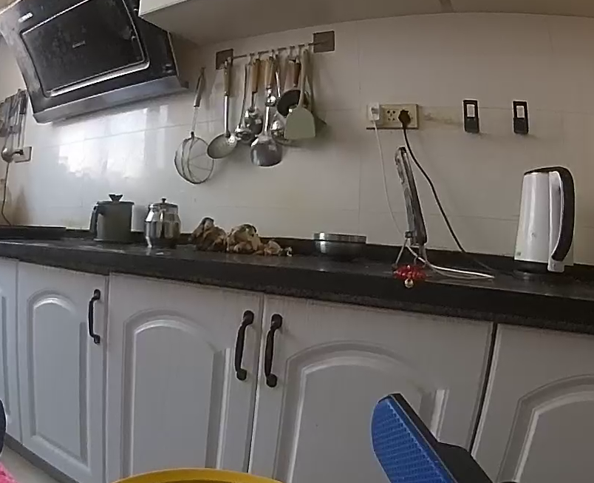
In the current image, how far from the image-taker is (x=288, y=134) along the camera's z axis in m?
1.303

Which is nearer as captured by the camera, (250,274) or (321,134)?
(250,274)

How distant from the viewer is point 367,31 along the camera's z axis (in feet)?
4.233

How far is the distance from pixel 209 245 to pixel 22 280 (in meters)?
0.552

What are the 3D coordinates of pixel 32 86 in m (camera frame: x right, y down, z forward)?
(-1.184, -0.756, 1.760)

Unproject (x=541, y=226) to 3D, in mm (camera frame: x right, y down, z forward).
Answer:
(558, -41, 919)

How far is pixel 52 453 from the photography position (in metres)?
1.046

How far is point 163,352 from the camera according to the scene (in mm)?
875

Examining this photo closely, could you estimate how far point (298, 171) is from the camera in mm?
1377

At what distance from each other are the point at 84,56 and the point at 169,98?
0.419 m

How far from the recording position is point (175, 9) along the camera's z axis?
48.67 inches

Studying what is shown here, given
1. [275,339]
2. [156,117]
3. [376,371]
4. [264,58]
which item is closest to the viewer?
[376,371]

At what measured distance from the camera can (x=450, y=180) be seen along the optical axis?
1.191 metres

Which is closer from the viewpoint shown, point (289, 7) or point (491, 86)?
point (491, 86)

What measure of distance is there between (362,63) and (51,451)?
146.5 centimetres

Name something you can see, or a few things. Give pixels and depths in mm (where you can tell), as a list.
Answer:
- kettle (544, 223): 910 mm
- black counter (340, 268)

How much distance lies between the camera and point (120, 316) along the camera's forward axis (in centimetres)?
92.5

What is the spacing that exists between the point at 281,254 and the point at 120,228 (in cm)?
67.1
